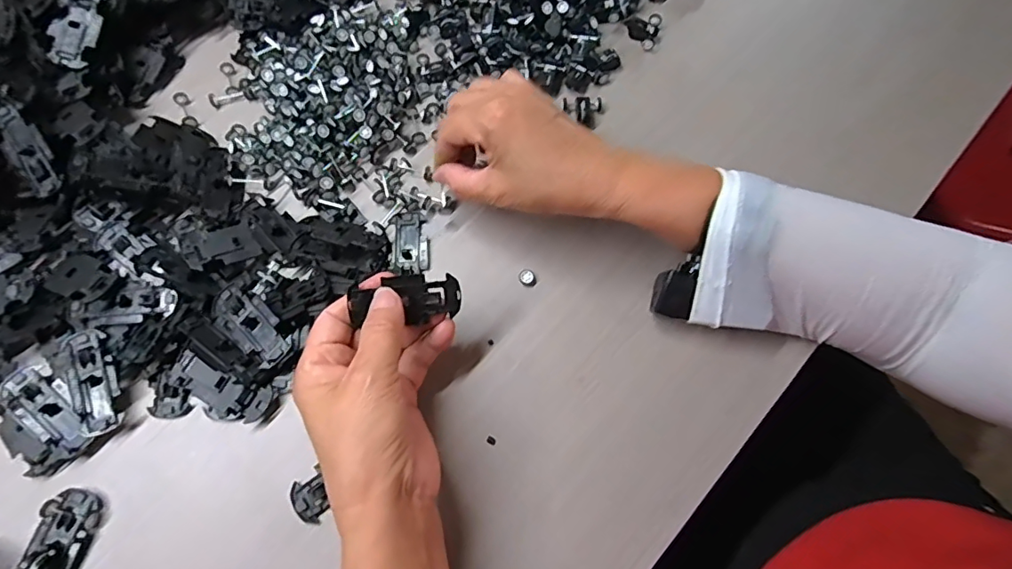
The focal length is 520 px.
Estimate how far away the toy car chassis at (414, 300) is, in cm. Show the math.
Opposite edges: (347, 303), (461, 298)
Actual size ≈ 6.8 cm
Apparent size = √((461 - 347)² + (303 - 298)²) = 114 px
Distance from the camera = focal length · actual size / apparent size = 520 · 6.8 / 114 = 31.0 cm
